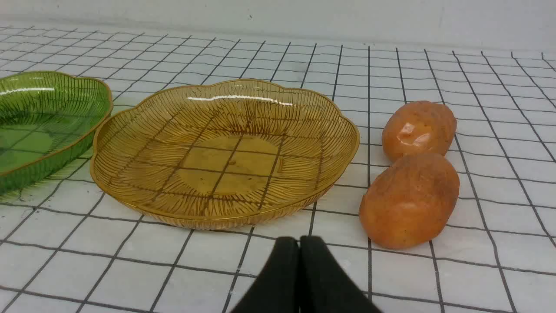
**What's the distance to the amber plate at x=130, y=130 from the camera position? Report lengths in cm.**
43.3 centimeters

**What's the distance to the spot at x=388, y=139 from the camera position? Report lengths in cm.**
39.2 centimeters

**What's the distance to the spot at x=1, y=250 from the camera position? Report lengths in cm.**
31.7 centimeters

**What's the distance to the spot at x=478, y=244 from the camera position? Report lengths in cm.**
32.2 centimeters

